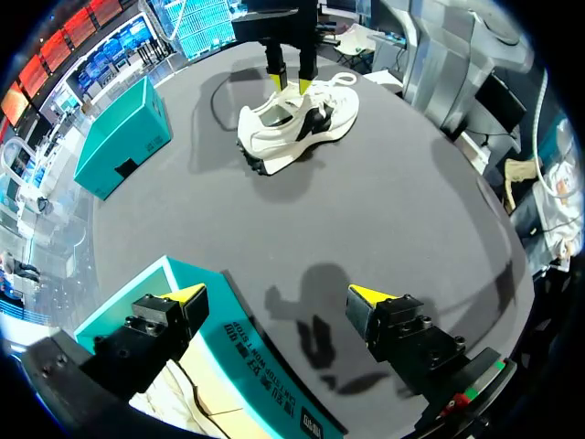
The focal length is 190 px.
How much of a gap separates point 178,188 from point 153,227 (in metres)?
0.099

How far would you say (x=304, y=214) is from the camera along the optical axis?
31.2cm

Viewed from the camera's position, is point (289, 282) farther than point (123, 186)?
No

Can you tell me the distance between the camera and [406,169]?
12.72 inches

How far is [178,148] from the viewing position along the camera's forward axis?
41.1cm

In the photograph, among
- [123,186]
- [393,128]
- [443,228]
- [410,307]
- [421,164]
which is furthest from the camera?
[123,186]

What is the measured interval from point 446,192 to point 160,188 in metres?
0.622

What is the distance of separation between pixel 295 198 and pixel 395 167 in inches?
8.17

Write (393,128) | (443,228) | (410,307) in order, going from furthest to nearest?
1. (393,128)
2. (443,228)
3. (410,307)

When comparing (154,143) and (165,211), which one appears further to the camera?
(154,143)

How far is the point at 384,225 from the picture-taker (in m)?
0.290

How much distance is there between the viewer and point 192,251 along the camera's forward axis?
1.007 ft

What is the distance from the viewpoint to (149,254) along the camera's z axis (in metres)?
0.313

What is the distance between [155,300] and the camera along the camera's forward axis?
70mm

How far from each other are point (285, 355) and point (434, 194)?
38.9 cm

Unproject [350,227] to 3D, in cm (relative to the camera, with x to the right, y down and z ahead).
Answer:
(10.1, 1.3, 29.5)

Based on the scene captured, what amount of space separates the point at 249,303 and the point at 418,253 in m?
0.283

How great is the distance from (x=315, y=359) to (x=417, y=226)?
0.894ft

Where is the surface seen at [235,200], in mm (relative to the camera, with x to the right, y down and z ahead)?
(-91, -32, 334)

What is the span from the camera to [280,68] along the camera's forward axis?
233 millimetres

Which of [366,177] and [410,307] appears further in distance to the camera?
[366,177]

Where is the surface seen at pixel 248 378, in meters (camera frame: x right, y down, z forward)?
(-0.037, 0.152, 0.136)

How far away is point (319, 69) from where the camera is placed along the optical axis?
49.2cm
